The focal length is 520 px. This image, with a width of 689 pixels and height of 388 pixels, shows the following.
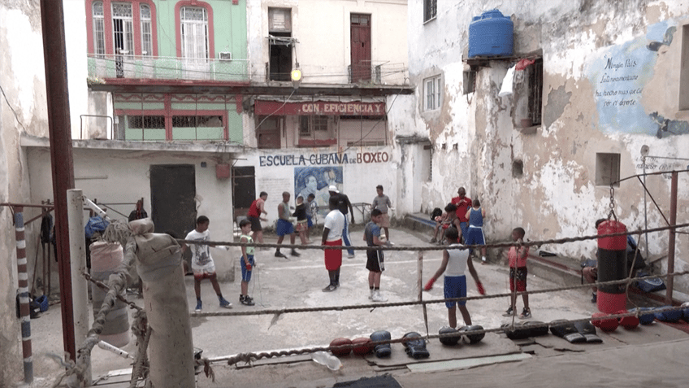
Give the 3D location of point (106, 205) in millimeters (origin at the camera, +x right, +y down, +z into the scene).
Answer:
(-4548, 217, 9961)

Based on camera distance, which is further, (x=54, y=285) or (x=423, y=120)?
(x=423, y=120)

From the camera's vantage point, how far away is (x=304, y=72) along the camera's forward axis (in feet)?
73.3

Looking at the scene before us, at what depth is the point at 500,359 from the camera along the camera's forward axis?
4457 mm

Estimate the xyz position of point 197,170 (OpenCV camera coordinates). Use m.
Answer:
(-2.89, -0.46, 10.29)

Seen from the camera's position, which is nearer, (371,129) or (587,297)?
(587,297)

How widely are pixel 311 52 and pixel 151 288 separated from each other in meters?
20.5

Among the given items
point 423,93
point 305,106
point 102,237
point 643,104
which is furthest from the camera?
point 305,106

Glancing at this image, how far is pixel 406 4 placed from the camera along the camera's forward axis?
23672mm

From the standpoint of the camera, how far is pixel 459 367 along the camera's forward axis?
430cm

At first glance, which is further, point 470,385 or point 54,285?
point 54,285

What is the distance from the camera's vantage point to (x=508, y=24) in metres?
11.6

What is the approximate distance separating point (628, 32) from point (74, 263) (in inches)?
356

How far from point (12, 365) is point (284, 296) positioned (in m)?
4.54

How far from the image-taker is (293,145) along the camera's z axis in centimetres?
2189

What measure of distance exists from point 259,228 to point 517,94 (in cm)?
666

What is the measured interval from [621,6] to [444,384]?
26.2ft

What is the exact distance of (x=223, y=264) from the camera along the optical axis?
1024cm

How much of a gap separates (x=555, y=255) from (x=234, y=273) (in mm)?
6522

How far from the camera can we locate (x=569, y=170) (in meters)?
10.4

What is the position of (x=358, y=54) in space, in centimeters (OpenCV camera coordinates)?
(63, -618, 2309)

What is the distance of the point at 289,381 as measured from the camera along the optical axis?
409cm

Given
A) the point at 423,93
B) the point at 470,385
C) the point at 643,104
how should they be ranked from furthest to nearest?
the point at 423,93, the point at 643,104, the point at 470,385
